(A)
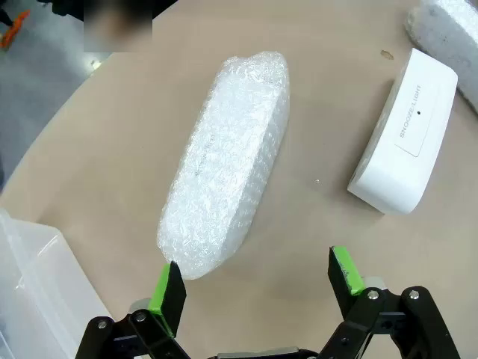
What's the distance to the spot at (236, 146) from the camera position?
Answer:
17.5 cm
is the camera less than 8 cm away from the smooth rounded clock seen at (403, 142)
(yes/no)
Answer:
No
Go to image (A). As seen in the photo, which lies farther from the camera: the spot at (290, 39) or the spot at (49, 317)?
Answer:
The spot at (290, 39)
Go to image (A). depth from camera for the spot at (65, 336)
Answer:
16.8 cm
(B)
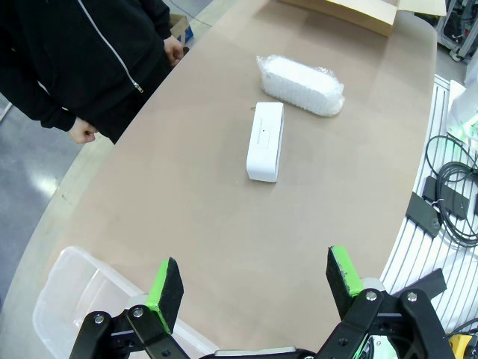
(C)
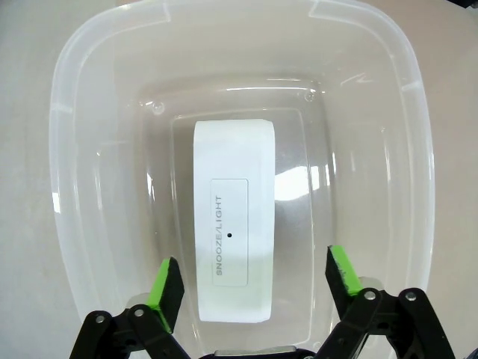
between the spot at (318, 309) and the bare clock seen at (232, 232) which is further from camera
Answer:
The spot at (318, 309)
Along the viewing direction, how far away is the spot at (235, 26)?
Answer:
14.0 cm
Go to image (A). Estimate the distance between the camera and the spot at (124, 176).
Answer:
27.7 cm
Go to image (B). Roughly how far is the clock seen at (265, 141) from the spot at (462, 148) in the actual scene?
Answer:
63.2 cm
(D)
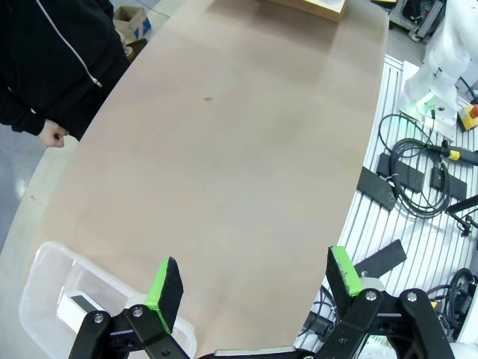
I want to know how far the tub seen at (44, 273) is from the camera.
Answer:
39.8 cm
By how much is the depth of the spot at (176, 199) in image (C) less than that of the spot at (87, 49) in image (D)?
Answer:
33.1 cm
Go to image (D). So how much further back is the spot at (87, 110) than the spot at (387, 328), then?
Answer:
60.5 cm
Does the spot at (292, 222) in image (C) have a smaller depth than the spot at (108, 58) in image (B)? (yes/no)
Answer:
Yes
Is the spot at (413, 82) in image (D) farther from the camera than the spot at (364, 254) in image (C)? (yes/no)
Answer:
Yes
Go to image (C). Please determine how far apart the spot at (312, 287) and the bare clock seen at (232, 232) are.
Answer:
13.6 cm
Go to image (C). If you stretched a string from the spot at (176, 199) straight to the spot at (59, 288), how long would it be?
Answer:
16.5 cm
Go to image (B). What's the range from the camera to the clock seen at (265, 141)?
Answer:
43.8 cm
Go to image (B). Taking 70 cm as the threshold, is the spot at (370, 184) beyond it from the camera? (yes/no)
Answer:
No
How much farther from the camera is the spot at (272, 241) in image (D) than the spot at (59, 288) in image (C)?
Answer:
26.1 cm
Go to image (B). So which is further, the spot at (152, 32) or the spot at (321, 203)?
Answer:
The spot at (152, 32)
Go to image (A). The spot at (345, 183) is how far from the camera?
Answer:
23.5 cm
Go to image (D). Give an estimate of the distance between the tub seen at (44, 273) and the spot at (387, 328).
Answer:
54.2 cm
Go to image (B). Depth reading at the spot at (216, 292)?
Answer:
43.4 cm
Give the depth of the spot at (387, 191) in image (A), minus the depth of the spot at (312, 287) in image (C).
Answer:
-7.5 cm
